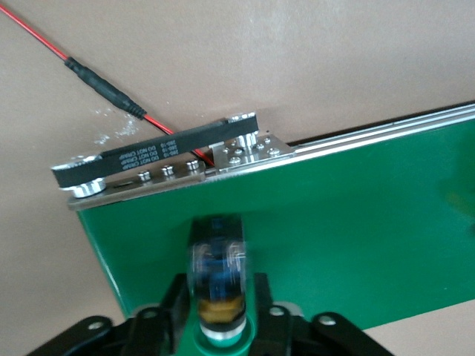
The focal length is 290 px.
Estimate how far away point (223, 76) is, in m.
0.215
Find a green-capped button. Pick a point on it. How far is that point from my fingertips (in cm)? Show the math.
Where the fingertips would meet: at (221, 289), depth ≈ 16.4 cm
Green-capped button: at (218, 297), depth ≈ 13.5 cm
Ahead = object depth − fingertip depth = 13.5 − 16.4 = -2.9 cm
Right of the fingertips ≈ 0.0 cm
Down from the fingertips ≈ -0.8 cm
Total distance = √(ahead² + right² + down²) = √((-2.9)² + 0.0² + (-0.8)²) = 3.0 cm
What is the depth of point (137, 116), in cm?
21.1
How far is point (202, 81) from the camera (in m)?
0.214
